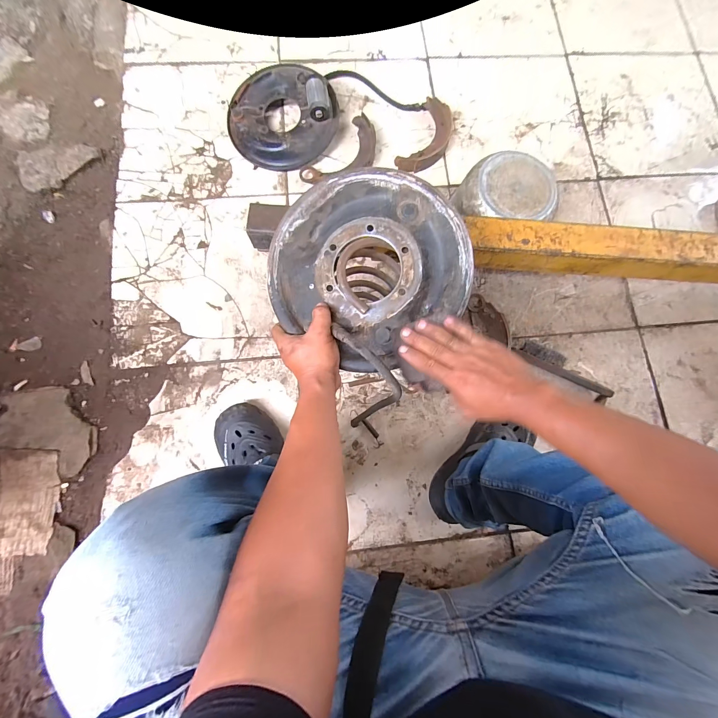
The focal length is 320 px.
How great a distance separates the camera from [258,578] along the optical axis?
22.8 centimetres

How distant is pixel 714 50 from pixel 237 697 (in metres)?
1.67

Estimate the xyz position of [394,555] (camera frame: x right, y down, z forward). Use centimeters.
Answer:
(7.1, 39.1, 64.3)

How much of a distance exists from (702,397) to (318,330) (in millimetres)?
916

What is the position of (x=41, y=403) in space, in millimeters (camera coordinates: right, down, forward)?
(-640, 89, 652)

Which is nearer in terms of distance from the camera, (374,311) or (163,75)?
(374,311)

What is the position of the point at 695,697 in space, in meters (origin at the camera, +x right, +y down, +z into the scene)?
(0.269, 0.271, 0.258)

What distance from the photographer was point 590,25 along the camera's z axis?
35.44 inches

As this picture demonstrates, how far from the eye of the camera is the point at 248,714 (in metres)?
0.17

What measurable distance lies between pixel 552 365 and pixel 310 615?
68.7cm

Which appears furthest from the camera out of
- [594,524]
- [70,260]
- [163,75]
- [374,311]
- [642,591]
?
[163,75]

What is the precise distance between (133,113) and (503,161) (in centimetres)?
88.0

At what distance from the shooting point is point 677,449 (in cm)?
25.2

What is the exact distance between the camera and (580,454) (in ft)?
1.00

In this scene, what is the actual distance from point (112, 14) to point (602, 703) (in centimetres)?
153.4

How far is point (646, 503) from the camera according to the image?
0.862 feet

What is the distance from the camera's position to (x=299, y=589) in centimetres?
22.7

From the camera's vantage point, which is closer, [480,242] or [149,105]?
[480,242]

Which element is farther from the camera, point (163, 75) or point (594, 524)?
point (163, 75)

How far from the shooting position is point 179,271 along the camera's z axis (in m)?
0.73

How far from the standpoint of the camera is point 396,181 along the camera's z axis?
1.411ft

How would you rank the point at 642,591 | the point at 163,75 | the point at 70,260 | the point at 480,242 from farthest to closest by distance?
the point at 163,75
the point at 70,260
the point at 480,242
the point at 642,591

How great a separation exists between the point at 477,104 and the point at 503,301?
1.776 feet
